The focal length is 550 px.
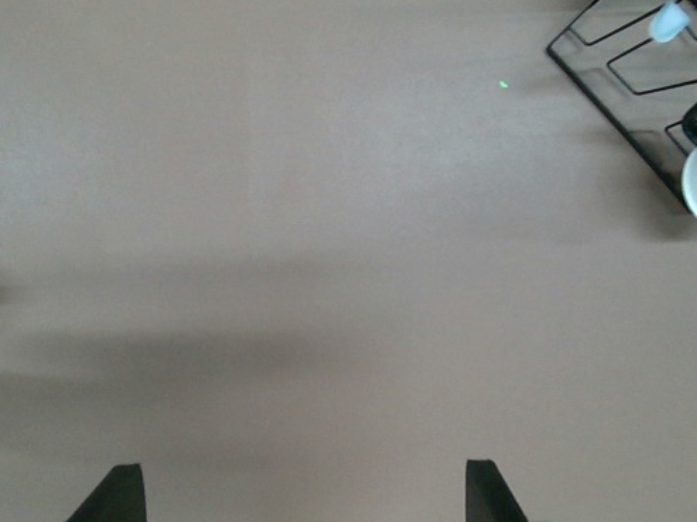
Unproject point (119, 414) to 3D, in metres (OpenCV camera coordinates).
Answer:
(-0.253, 0.169, 0.592)

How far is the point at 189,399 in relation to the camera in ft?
1.93

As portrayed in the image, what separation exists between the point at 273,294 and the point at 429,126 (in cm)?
23.2

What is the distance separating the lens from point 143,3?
53.2 centimetres

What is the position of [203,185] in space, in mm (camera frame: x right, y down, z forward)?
(-147, -77, 555)

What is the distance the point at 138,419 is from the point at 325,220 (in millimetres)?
301

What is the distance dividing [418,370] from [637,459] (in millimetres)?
257

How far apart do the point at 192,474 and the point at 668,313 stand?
0.54m

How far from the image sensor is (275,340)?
57.6 cm

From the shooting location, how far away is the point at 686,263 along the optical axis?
553 millimetres

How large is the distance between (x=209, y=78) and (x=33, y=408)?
1.338 feet

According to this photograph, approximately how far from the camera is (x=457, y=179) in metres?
0.55

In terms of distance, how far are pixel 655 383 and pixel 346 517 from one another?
36.3cm

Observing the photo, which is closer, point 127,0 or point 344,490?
point 127,0

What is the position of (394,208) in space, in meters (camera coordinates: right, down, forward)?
(0.046, -0.053, 0.553)

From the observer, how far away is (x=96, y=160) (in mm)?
554

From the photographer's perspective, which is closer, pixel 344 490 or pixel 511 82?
pixel 511 82

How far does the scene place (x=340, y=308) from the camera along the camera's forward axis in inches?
22.41

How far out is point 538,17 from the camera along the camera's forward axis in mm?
524

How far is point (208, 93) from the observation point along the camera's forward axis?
0.54 m
